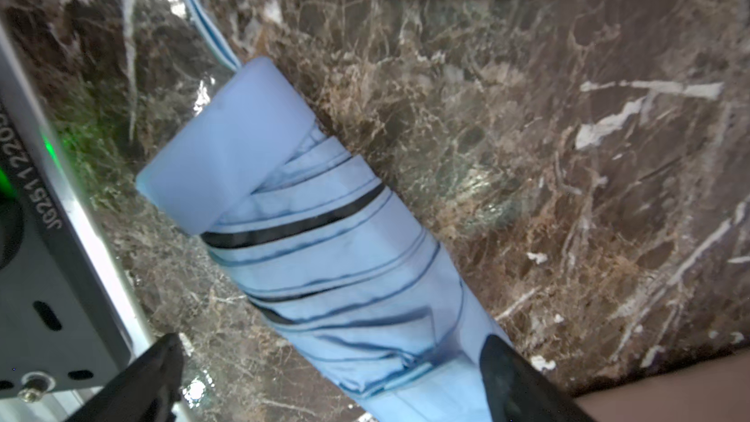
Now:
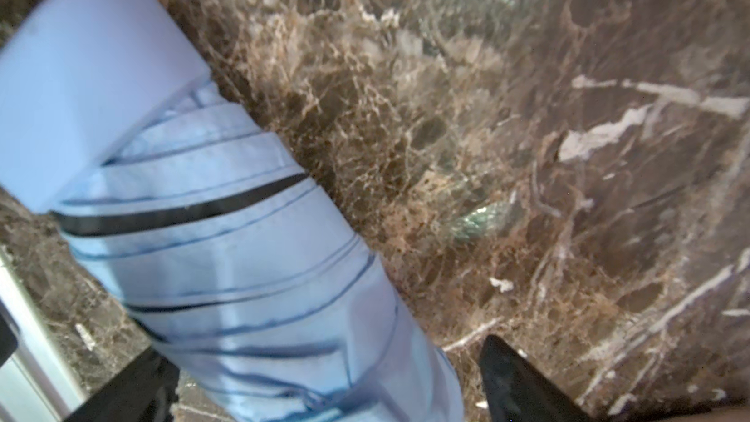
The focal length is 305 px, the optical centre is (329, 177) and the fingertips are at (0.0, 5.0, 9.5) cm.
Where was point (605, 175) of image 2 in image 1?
[614, 156]
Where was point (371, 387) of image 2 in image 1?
[452, 344]
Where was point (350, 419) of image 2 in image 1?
[440, 368]
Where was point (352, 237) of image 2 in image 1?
[422, 229]
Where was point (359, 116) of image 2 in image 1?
[415, 133]
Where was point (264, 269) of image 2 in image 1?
[369, 258]
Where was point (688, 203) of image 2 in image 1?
[685, 171]
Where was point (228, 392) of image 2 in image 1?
[342, 360]
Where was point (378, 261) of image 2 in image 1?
[442, 246]
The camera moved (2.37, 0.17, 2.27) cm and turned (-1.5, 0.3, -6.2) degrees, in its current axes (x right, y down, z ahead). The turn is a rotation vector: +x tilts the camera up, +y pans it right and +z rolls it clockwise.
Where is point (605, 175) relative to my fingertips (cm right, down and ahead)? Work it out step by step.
Match in image 1: (614, 156)
Lens distortion: small
Corrected for the turn = (614, 156) rotated by (1.5, -0.3, 6.2) degrees = (612, 179)
Disparity in x = 612 − 605 = 7 px, too small to triangulate
Depth by eye ≈ 9.8 cm
Right of the camera = (x − centre x) × depth / focal length = (605 − 329) × 9.8 / 305 = 8.9 cm
Down from the camera = (y − centre y) × depth / focal length = (175 − 177) × 9.8 / 305 = -0.1 cm
Offset = (right, down, depth) − fingertips = (8.9, -0.1, 9.8) − (0.0, 5.0, 9.5) = (8.9, -5.1, 0.3) cm
Is that point where the fingertips would close? no
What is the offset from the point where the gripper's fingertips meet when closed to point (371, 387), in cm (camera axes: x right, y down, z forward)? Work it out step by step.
Match in image 1: (452, 344)
Lens distortion: small
Corrected for the turn = (452, 344) rotated by (1.5, -0.3, 6.2) degrees = (430, 345)
Disparity in x = 430 − 371 = 59 px
Pixels from centre = 430 − 329 = 101 px
Depth = (focal length × move right − pixels from centre × move ahead) / disparity = (305 × 2.37 − 101 × 2.27) / 59 = (722.85 − 229.27) / 59 = 493.58 / 59 = 8.4 cm
Right of the camera ≈ 1.1 cm
Down from the camera ≈ 5.4 cm
Offset = (right, down, depth) − fingertips = (1.1, 5.4, 8.4) − (0.0, 5.0, 9.5) = (1.1, 0.4, -1.1) cm
Is that point where the fingertips would close? yes
